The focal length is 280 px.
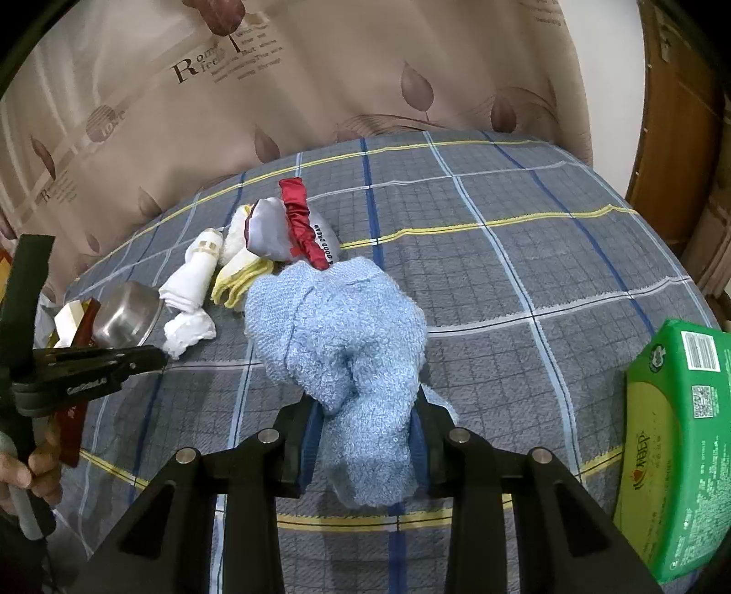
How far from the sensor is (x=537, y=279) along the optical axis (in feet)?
0.609

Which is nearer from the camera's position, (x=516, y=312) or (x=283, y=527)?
(x=283, y=527)

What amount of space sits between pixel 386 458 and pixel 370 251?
18.2cm

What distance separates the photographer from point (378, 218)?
0.896 ft

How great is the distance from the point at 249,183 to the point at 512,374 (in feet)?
1.468

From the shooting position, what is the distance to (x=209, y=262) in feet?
0.765

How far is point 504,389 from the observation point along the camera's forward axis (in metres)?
0.143

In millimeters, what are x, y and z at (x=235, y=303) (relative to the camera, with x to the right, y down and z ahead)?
(-102, -5, 206)

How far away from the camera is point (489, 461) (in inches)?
2.53

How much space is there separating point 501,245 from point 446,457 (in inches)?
7.83

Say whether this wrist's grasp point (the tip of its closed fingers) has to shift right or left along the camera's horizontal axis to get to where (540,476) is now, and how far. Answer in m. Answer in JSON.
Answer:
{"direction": "right", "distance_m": 0.046}

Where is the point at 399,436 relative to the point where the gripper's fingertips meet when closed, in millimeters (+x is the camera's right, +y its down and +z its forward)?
(12, 11, -31)

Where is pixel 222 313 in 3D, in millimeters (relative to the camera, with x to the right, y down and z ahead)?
(-131, 3, 237)

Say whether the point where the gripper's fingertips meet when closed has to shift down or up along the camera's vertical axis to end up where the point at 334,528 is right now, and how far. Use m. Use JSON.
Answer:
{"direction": "down", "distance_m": 0.076}

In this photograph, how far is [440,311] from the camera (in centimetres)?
18.7

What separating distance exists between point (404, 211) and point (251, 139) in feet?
1.046

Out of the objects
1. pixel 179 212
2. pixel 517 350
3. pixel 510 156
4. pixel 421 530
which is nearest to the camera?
pixel 421 530

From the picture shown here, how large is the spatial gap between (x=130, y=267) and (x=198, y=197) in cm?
18.1

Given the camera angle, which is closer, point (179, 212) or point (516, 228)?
point (516, 228)

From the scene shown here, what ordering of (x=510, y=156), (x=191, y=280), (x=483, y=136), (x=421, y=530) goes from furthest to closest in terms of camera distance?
(x=483, y=136) → (x=510, y=156) → (x=191, y=280) → (x=421, y=530)

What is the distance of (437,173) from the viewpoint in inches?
12.38

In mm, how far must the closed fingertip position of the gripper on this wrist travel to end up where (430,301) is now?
91

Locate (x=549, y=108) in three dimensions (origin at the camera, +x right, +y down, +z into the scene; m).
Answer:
(0.335, -0.364, 0.325)

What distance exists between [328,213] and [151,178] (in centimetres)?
41.4

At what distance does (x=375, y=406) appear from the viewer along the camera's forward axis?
101 mm

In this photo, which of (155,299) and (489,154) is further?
(489,154)

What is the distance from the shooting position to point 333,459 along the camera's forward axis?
10.0cm
